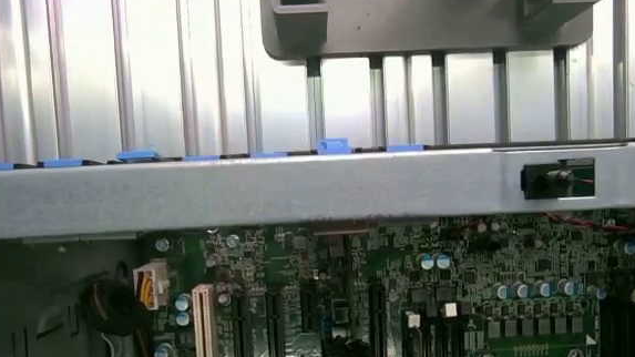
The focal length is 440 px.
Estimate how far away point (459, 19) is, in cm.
27.0
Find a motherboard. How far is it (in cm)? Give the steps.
Location: (446, 305)
Endpoints: (153, 325), (598, 325)
Span in pixels = 598 − 153 = 445 px
Actual span ≈ 27.4 cm
Distance from the camera = focal length × actual span / span in pixels = 440 × 27.4 / 445 = 27.1 cm
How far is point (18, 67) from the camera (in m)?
0.27
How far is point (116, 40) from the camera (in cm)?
26.9
